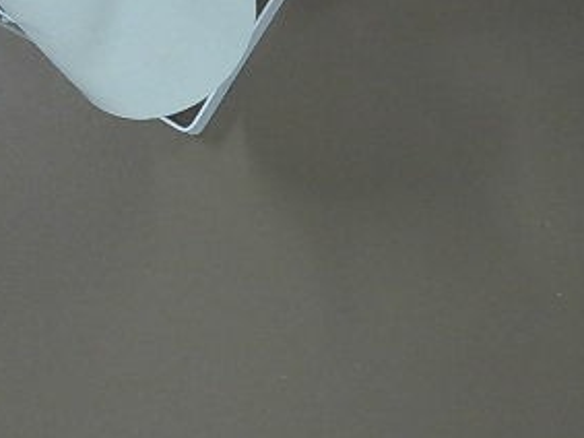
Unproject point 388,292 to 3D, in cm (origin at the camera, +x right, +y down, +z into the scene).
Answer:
(4.2, 3.1, 41.5)

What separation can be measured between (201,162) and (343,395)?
0.390ft

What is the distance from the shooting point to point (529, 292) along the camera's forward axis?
0.404m

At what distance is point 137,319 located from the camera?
43.4cm

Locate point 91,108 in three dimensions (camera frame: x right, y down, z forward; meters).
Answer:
(-0.092, -0.051, 0.442)

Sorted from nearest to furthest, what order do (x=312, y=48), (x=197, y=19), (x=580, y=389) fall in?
(x=197, y=19) → (x=580, y=389) → (x=312, y=48)

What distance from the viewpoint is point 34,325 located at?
44.3 cm

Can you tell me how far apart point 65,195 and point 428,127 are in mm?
167

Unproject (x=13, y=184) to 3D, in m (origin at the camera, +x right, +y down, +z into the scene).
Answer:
(-0.128, -0.016, 0.448)

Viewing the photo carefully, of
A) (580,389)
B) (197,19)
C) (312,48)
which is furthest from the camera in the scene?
(312,48)

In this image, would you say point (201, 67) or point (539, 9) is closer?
point (201, 67)

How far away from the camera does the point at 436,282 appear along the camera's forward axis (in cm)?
41.1

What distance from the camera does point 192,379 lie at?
42.9 centimetres

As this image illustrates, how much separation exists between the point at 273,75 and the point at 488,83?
9.5 cm

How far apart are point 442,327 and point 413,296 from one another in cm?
1.8

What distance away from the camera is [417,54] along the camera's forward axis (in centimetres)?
41.6

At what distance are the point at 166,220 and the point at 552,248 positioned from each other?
16.9 cm

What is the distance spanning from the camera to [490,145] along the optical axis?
0.409 meters

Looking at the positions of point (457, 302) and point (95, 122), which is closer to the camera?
point (457, 302)

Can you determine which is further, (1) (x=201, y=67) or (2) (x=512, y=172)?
(2) (x=512, y=172)

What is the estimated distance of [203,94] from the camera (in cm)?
34.2

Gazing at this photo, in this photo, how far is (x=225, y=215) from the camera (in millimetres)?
429

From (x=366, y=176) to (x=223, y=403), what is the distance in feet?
0.378
